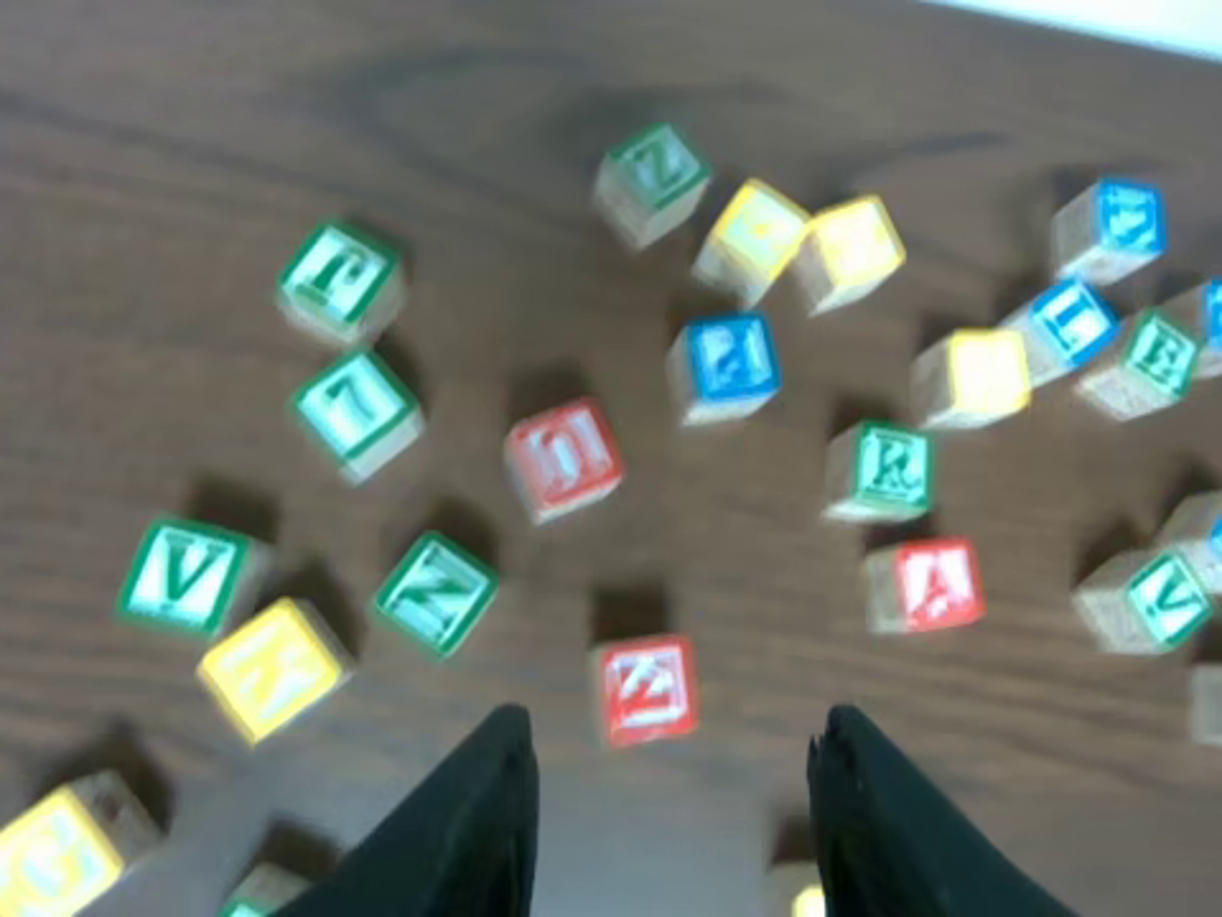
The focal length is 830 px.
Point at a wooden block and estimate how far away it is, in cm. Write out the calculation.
Location: (1111, 220)
Endpoints: (1107, 179), (1107, 284)
Size in pixels = 284 - 179 = 105 px
True size: about 4.5 cm
Distance from the camera = focal length * true size / size in pixels = 830 * 4.5 / 105 = 35.6 cm
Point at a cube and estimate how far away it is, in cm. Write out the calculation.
Location: (653, 177)
Endpoints: (607, 217), (691, 150)
Size in pixels = sqrt((691 - 607)^2 + (217 - 150)^2) = 107 px
True size: about 4.2 cm
Distance from the camera = focal length * true size / size in pixels = 830 * 4.2 / 107 = 32.6 cm
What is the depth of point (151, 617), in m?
0.24
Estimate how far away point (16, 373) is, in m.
0.28
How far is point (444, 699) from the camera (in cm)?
28.4
